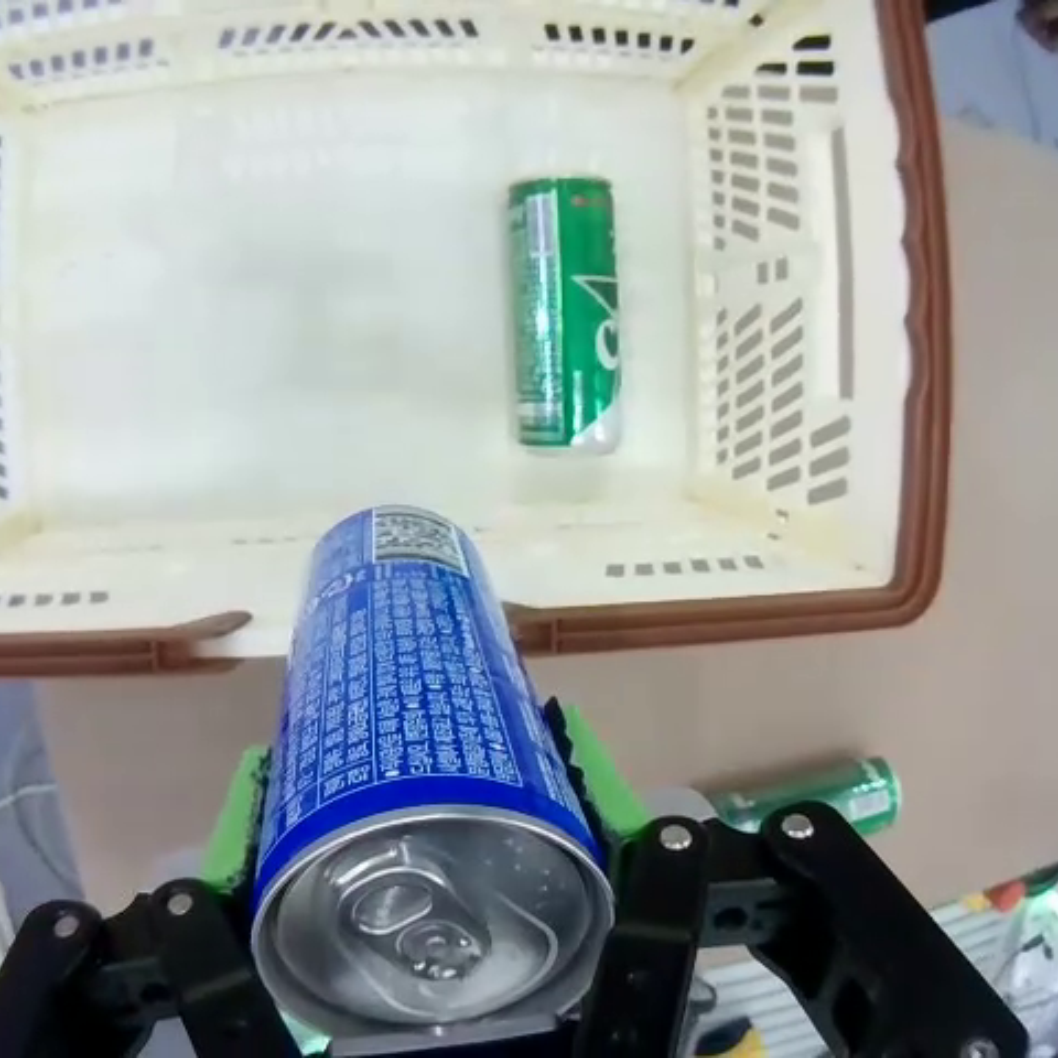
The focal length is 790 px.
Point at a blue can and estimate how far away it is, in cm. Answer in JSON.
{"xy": [406, 686], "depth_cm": 12.4}
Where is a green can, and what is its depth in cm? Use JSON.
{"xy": [565, 316], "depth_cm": 34.8}
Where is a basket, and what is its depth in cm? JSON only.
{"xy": [913, 331], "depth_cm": 21.9}
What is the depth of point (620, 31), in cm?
30.3
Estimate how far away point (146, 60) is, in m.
0.307
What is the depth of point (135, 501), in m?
0.396
